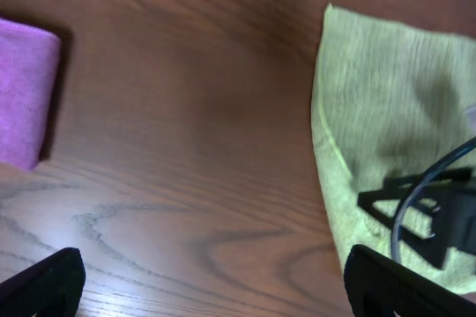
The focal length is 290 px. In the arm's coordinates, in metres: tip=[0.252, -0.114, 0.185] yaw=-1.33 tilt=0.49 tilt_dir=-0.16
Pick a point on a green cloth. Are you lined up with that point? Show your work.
Green cloth: at (402, 75)
Going straight down, the gripper lands at: (169, 190)
Error right in the image ≈ 0.265 m
Error up in the image ≈ 0.131 m
Image right, in the arm's axes = (cos(yaw), sin(yaw)) = (cos(-1.33), sin(-1.33)) = (0.238, -0.971)
Image up, in the arm's axes = (-sin(yaw), cos(yaw)) = (0.971, 0.238)
Move = error right * image right + error up * image up = 0.265 * (0.238, -0.971) + 0.131 * (0.971, 0.238) = (0.190, -0.226) m
Target = tip + move = (0.252, -0.114) + (0.190, -0.226) = (0.442, -0.340) m
Distance to move = sqrt(0.190^2 + (-0.226)^2) = 0.295 m
Lined up (within 0.02 m)? 0.295 >= 0.02, so no
